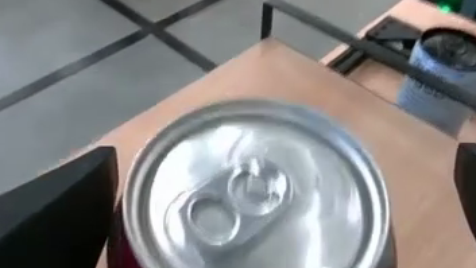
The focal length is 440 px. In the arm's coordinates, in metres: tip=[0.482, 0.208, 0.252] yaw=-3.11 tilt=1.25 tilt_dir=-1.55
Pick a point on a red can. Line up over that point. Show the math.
Red can: pixel (256, 210)
Where the gripper would land: (286, 168)
Gap right in the picture ~ -0.009 m
Gap up in the picture ~ -0.018 m
Picture right, in the arm's axes = (cos(yaw), sin(yaw)) = (cos(-3.11), sin(-3.11)) = (-1.000, -0.032)
Picture up, in the arm's axes = (-sin(yaw), cos(yaw)) = (0.032, -1.000)
Move = gap right * picture right + gap up * picture up = -0.009 * (-1.000, -0.032) + (-0.018) * (0.032, -1.000) = (0.008, 0.018) m
New position = tip + move = (0.482, 0.208) + (0.008, 0.018) = (0.490, 0.226) m
Length of the move = sqrt(0.008**2 + 0.018**2) = 0.01970 m
Lined up before the move (within 0.02 m)? 0.01970 < 0.02, so yes
